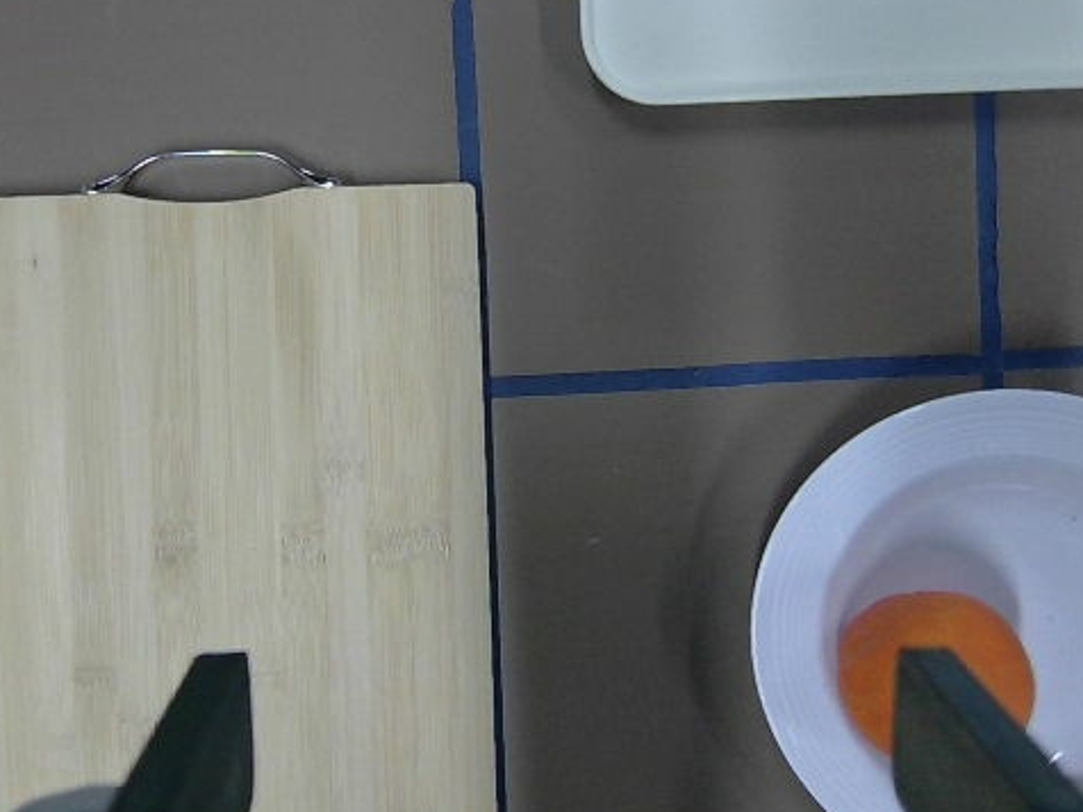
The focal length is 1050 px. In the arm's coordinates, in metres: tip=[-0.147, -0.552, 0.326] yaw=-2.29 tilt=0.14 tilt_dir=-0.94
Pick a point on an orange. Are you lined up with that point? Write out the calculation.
Orange: at (922, 619)
Where the gripper would land: (494, 440)
Error right in the picture ≈ 0.187 m
Error up in the picture ≈ -0.080 m
Picture right, in the arm's axes = (cos(yaw), sin(yaw)) = (cos(-2.29), sin(-2.29)) = (-0.659, -0.752)
Picture up, in the arm's axes = (-sin(yaw), cos(yaw)) = (0.752, -0.659)
Move = error right * picture right + error up * picture up = 0.187 * (-0.659, -0.752) + (-0.080) * (0.752, -0.659) = (-0.183, -0.088) m
Goal = tip + move = (-0.147, -0.552) + (-0.183, -0.088) = (-0.330, -0.640) m
Length of the move = sqrt((-0.183)^2 + (-0.088)^2) = 0.203 m
Lined up (within 0.02 m)? 0.203 >= 0.02, so no
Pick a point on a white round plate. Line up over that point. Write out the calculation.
White round plate: at (1034, 501)
Where the gripper would land: (494, 440)
Error right in the picture ≈ 0.242 m
Error up in the picture ≈ -0.030 m
Picture right, in the arm's axes = (cos(yaw), sin(yaw)) = (cos(-2.29), sin(-2.29)) = (-0.659, -0.752)
Picture up, in the arm's axes = (-sin(yaw), cos(yaw)) = (0.752, -0.659)
Move = error right * picture right + error up * picture up = 0.242 * (-0.659, -0.752) + (-0.030) * (0.752, -0.659) = (-0.182, -0.162) m
Goal = tip + move = (-0.147, -0.552) + (-0.182, -0.162) = (-0.329, -0.714) m
Length of the move = sqrt((-0.182)^2 + (-0.162)^2) = 0.244 m
Already lined up (within 0.02 m)? 0.244 >= 0.02, so no
